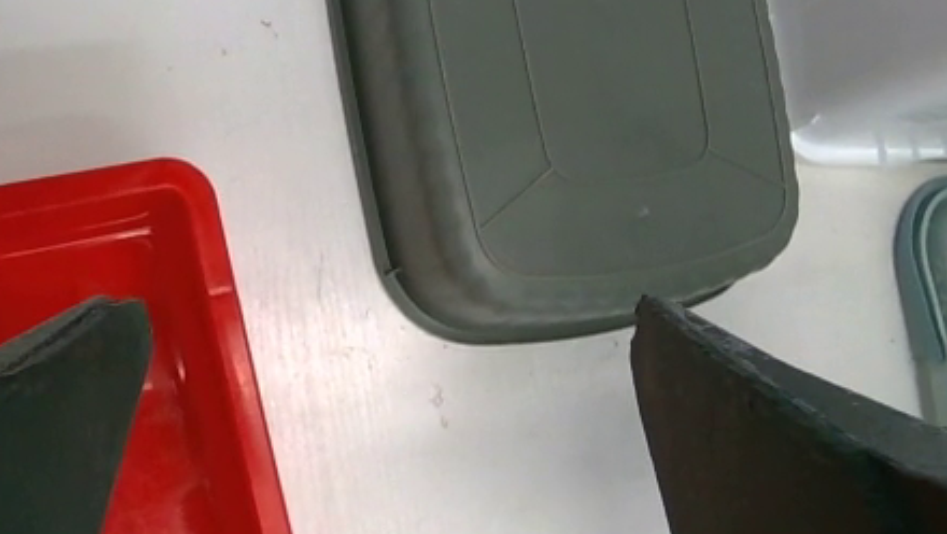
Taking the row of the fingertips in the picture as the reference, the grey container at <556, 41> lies above it.
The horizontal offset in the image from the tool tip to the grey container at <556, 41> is 85 mm right.
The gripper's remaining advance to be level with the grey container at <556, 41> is 260 mm.
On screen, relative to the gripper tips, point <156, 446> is lower.
